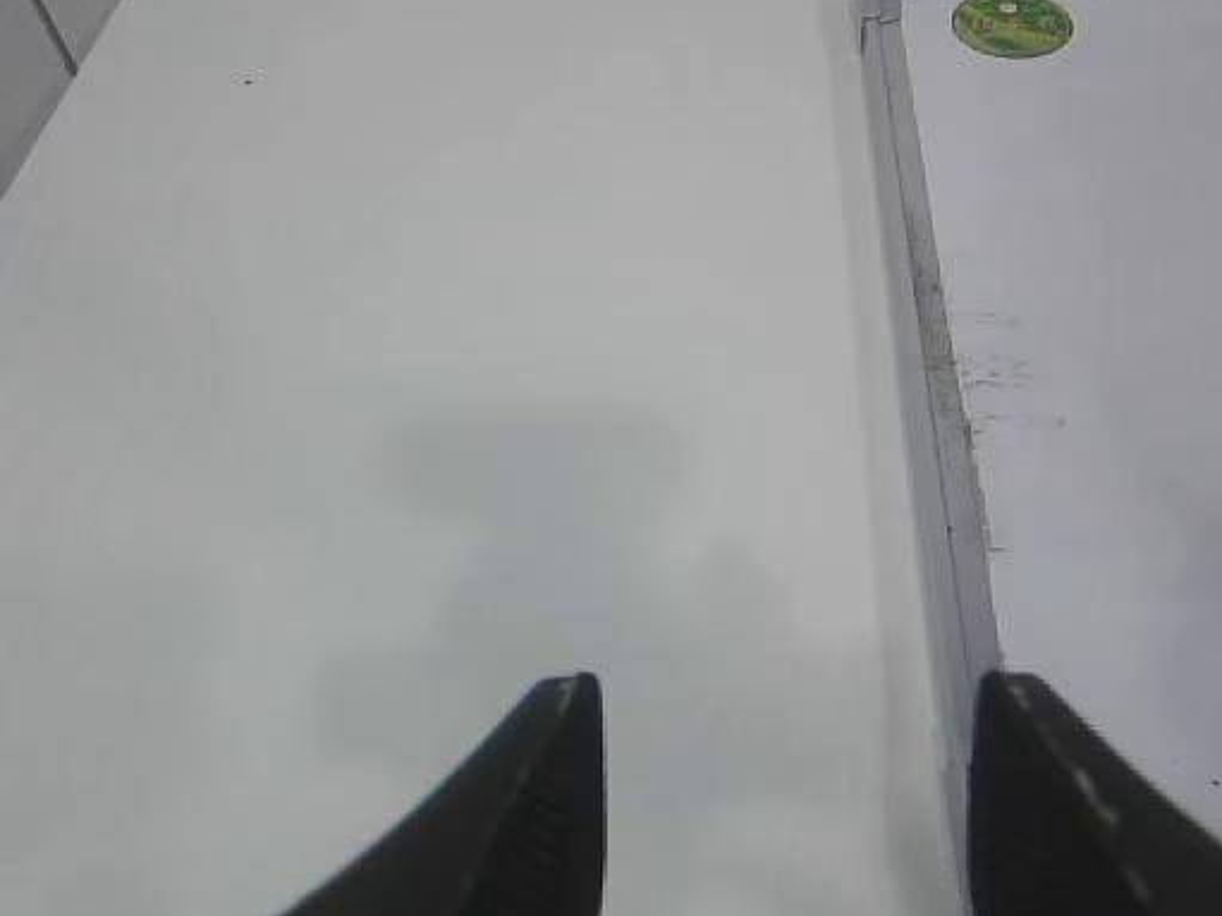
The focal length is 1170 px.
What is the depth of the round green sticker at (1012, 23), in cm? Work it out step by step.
Actual size: about 5.4 cm
Edges: (952, 23), (1072, 23)
Size in the image = 1072 - 952 = 120 px
Depth = focal length * actual size / size in the image = 1170 * 5.4 / 120 = 52.6 cm
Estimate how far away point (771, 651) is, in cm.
34.9
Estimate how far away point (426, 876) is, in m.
0.08
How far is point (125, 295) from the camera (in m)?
0.45
